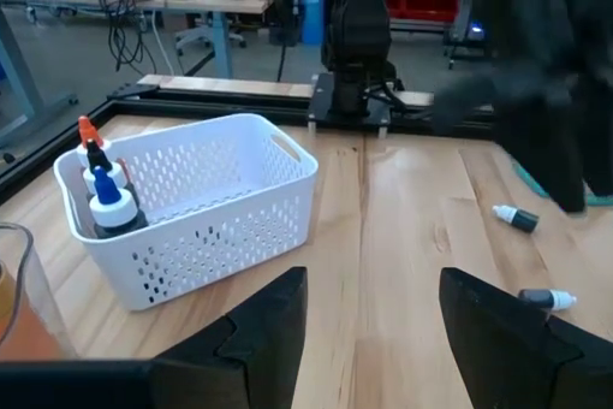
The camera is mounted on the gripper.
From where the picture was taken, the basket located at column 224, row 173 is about 44 centimetres away.
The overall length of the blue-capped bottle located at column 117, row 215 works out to 5 centimetres.
